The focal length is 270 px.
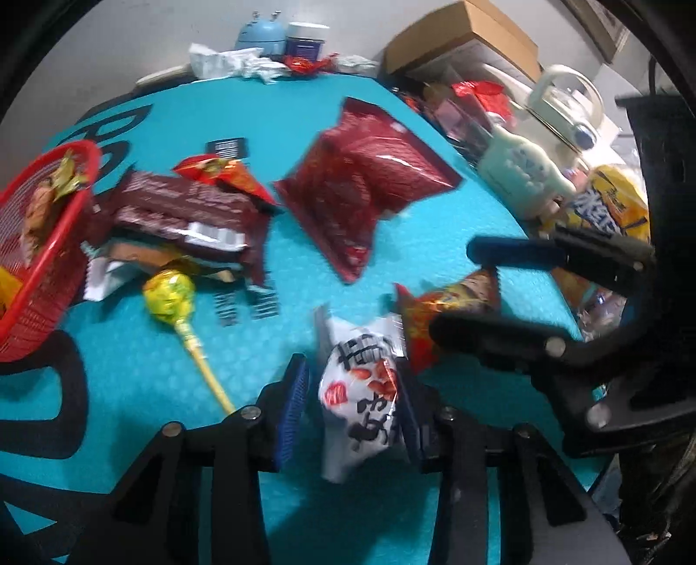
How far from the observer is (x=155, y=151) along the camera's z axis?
0.18 metres

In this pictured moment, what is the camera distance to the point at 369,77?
0.38 metres

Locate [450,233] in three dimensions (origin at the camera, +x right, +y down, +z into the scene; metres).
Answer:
(0.082, -0.048, 0.196)

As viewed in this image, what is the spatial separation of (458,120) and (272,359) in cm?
38.8

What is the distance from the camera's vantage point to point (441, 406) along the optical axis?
80 millimetres

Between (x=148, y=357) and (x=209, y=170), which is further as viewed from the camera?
(x=209, y=170)

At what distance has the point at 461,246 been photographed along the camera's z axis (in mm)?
192

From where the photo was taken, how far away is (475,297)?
12.4cm

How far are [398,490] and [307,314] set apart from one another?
4.13 inches

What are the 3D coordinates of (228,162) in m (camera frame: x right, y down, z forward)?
(-0.075, -0.084, 0.144)

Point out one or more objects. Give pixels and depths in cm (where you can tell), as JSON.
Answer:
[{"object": "brown chocolate packs", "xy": [187, 217], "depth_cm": 10.7}, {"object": "big dark red bag", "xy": [366, 183], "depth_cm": 13.0}, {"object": "red mesh basket", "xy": [48, 244]}, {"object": "yellow lollipop", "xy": [174, 296], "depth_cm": 10.7}, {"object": "small white snack packet", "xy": [361, 391], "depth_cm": 9.4}, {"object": "teal tabletop", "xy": [261, 109], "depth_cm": 23.9}]

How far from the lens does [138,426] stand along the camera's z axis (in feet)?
0.29

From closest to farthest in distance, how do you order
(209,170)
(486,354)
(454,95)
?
(486,354)
(209,170)
(454,95)

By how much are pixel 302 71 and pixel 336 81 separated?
0.06 meters

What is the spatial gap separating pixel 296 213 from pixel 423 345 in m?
0.12

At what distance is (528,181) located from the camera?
0.647ft

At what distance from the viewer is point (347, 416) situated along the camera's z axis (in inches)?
3.47

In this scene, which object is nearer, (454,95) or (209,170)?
(209,170)
